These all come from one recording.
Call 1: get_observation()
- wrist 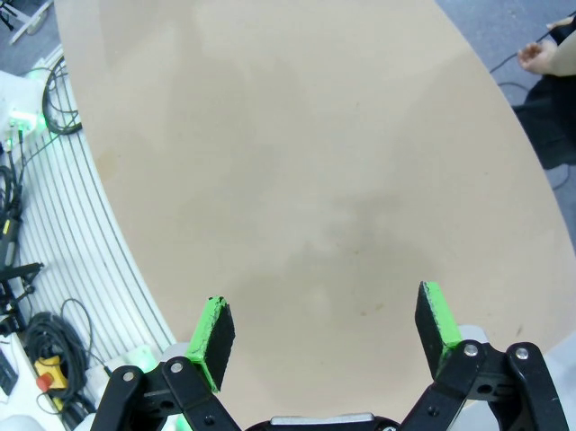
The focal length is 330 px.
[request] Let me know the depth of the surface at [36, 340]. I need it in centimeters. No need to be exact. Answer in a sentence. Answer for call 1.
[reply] The surface at [36, 340] has a depth from the camera of 61 cm.
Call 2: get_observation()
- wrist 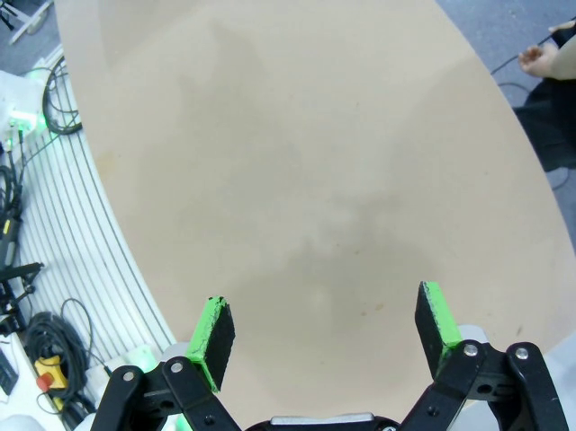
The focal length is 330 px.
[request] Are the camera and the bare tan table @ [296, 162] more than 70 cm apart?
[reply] No
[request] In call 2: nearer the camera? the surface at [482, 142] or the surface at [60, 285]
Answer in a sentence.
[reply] Measured from the camera, the closer of the surface at [482, 142] and the surface at [60, 285] is the surface at [482, 142].
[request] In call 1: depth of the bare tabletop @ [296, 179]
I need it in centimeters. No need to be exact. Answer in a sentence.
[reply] As far as I can tell, the bare tabletop @ [296, 179] is 41 cm from the camera.
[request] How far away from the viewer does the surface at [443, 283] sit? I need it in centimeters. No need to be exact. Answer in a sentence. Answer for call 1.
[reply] The surface at [443, 283] sits 39 cm from the camera.
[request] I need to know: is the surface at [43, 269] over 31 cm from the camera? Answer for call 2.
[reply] Yes
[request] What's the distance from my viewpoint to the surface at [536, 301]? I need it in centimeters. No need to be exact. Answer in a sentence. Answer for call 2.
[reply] The surface at [536, 301] sits 37 cm from the camera.
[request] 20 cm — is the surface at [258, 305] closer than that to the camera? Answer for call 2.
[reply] No
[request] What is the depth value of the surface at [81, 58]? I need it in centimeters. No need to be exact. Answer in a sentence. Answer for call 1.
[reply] The camera sees the surface at [81, 58] at a depth of 47 cm.
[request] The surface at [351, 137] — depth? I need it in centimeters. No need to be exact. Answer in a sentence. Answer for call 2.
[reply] The surface at [351, 137] is at a depth of 40 cm.
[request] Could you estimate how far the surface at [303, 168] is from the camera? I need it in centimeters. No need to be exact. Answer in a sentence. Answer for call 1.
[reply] The distance from the camera to the surface at [303, 168] is 41 cm.
